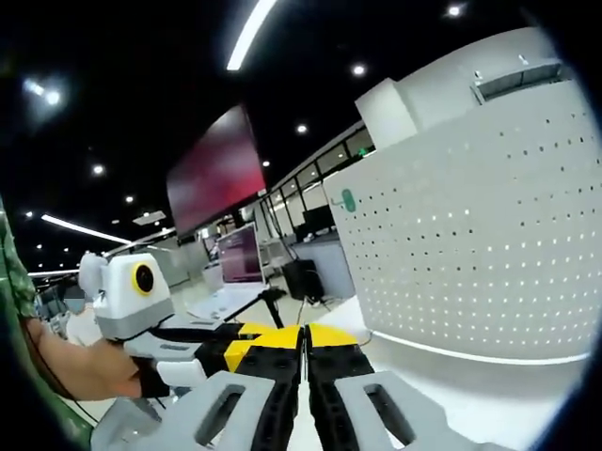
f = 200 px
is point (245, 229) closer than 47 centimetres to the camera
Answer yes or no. No.
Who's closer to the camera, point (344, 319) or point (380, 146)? Point (344, 319).
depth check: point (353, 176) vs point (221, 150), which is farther Point (221, 150).
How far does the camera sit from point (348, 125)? 341.8 centimetres.
